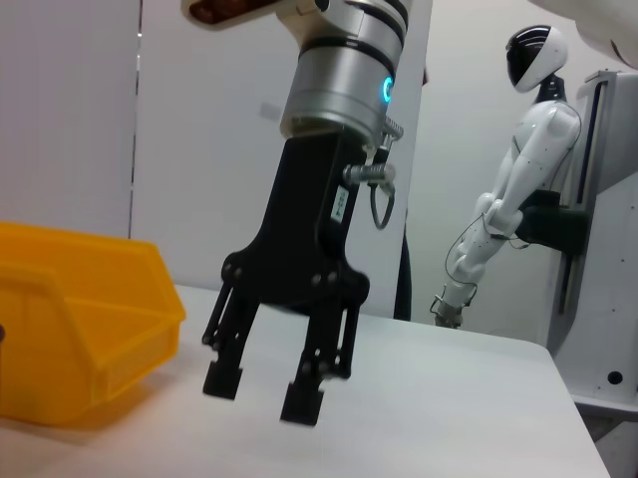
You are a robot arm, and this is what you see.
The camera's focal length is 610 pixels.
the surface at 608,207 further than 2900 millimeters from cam Nope
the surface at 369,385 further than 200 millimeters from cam Yep
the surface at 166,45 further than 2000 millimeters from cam Nope
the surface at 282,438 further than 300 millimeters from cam Yep
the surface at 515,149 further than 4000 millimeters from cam Nope
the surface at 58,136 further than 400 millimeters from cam Yep
